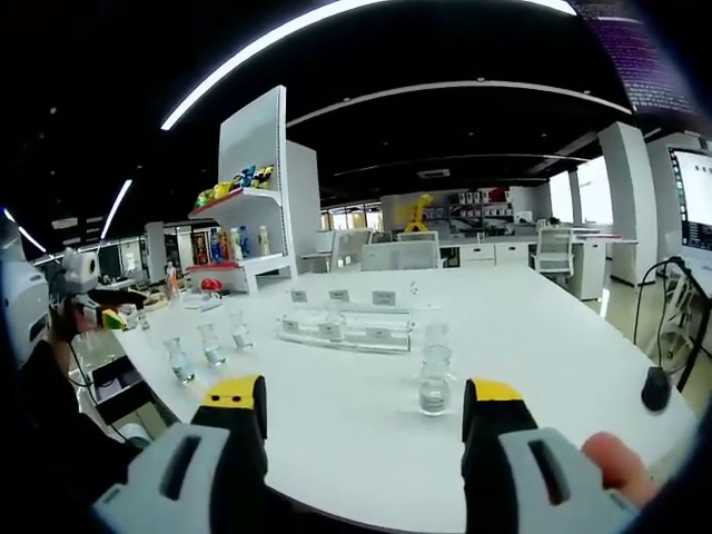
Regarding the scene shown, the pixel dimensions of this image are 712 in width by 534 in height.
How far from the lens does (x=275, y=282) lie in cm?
133.1

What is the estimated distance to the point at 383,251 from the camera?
139.5 centimetres

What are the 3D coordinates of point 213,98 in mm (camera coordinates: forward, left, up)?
(1821, 1853, 2058)

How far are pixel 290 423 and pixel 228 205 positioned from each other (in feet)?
4.325

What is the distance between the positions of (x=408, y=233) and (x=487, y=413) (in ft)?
8.285

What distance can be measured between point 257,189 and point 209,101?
2228mm

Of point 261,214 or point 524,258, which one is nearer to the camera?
point 261,214

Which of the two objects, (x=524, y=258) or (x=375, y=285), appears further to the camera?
(x=524, y=258)

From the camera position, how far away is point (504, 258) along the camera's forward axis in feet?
7.244

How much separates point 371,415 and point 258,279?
1394 mm

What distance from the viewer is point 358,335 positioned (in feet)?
1.569

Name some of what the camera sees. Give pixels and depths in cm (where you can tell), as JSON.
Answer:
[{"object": "rack", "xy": [345, 328], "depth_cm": 49.4}, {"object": "black puck", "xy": [656, 389]}]

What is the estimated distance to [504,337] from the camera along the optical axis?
0.422m

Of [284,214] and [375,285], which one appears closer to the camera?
[375,285]

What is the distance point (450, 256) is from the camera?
2605 millimetres

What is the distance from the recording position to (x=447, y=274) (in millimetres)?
1073

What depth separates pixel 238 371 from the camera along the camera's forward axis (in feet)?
1.301

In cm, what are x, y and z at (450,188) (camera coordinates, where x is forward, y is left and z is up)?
(556.5, -216.9, 205.7)
